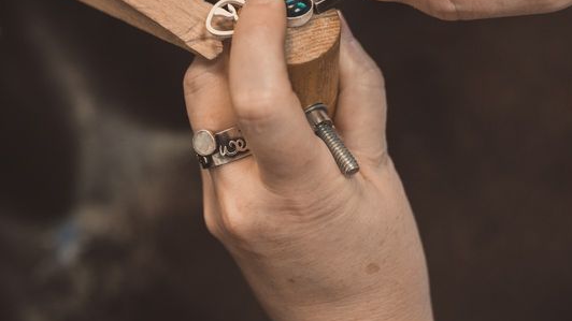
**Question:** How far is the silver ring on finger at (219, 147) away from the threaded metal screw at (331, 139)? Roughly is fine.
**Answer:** ~0.04 m

